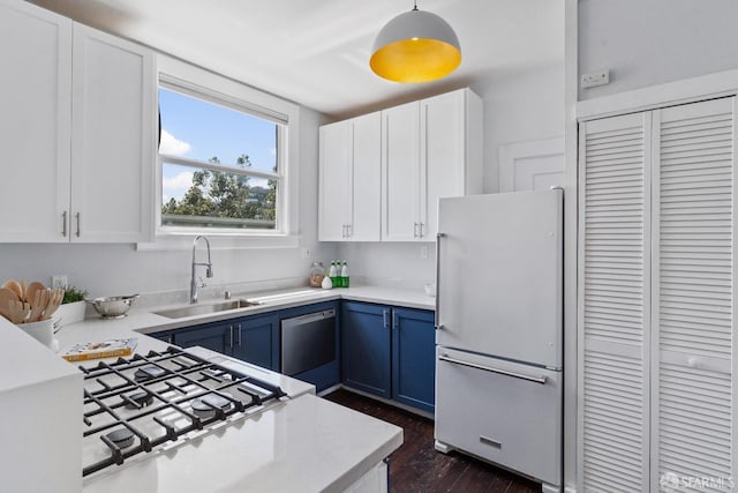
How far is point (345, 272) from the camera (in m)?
3.619
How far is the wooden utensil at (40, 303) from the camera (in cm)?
124.2
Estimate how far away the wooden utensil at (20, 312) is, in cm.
119.0
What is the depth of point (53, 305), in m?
1.280
